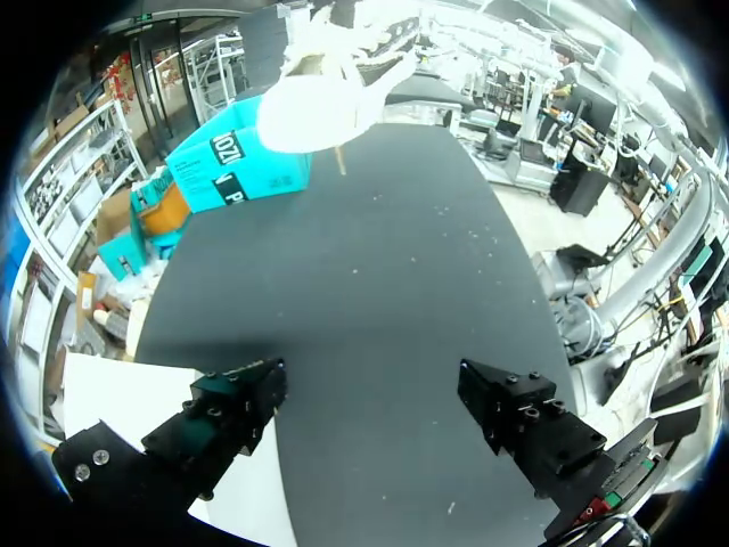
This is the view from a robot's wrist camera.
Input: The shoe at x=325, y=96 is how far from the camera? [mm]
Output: 133 mm.
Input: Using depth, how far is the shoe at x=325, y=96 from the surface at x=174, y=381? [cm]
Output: 25.4 cm.
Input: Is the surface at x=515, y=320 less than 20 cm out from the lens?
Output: No.
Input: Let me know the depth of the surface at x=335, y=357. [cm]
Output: 26.9 cm.
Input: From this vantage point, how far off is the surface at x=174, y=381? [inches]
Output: 5.5 in.
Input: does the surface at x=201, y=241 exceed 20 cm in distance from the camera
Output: Yes.
